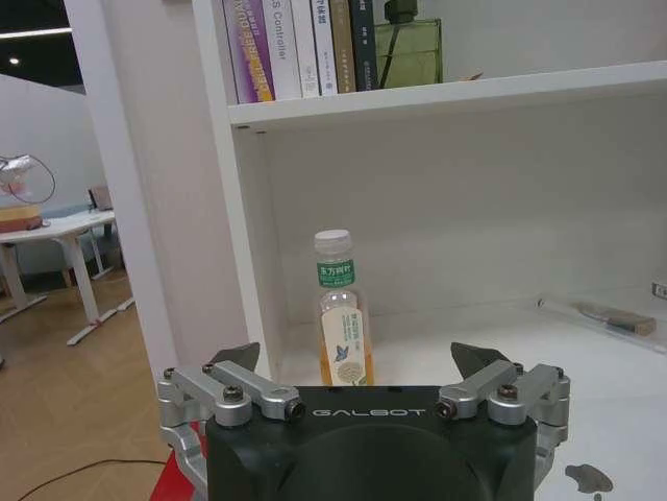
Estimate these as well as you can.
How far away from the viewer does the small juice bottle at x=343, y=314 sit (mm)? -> 444
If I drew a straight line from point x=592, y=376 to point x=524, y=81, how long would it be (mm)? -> 348
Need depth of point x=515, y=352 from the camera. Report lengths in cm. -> 56.1
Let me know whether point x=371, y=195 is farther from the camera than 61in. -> No.
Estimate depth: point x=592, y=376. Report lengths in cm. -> 48.6
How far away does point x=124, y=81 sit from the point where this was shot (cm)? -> 62.8
